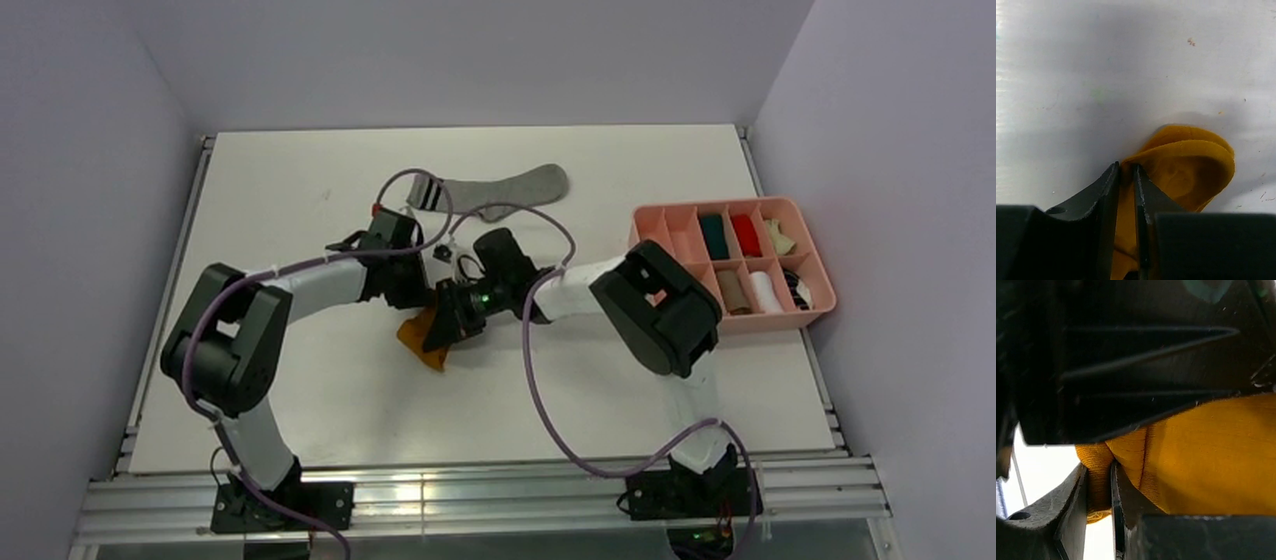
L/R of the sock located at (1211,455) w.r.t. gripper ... Right.
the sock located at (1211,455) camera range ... 4.3 inches.
